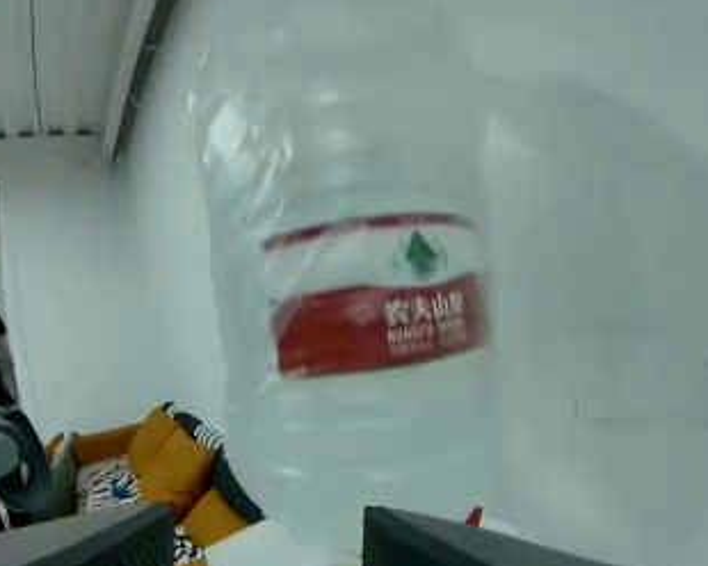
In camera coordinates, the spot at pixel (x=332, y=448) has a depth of 0.229 m.
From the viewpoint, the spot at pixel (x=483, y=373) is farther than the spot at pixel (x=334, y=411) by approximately 0.046 m.
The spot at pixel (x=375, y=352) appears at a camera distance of 0.228 m.
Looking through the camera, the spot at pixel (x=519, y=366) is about 0.465 m away.
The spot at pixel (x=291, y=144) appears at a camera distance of 0.241 m.
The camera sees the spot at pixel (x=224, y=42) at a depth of 0.267 m.
